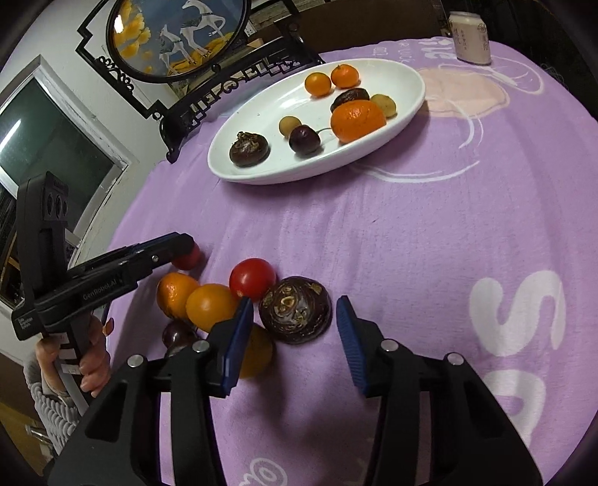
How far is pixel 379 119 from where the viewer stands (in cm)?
15.2

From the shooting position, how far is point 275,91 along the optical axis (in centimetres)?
29.9

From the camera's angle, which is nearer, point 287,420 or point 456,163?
point 287,420

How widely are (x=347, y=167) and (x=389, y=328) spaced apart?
13.1cm

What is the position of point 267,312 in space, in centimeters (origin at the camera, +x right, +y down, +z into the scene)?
(-1.6, 3.9, 12.5)

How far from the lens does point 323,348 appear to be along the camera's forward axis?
0.394ft

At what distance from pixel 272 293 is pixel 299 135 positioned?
13.6 centimetres

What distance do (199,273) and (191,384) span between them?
0.513 feet

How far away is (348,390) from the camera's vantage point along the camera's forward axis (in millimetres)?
101

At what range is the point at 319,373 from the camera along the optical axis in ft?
0.372

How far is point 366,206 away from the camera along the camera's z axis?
155mm

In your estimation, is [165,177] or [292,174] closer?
[292,174]

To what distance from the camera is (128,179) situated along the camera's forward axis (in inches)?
41.02

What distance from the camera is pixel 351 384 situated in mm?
103

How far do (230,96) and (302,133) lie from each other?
0.365 m

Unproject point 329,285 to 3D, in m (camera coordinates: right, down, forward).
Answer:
(0.021, 0.025, 0.139)

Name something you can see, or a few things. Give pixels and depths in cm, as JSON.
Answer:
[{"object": "dark brown round fruit", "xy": [294, 316], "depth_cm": 11.7}, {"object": "dark cherry", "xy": [179, 335], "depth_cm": 14.3}]

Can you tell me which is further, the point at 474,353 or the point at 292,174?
the point at 292,174
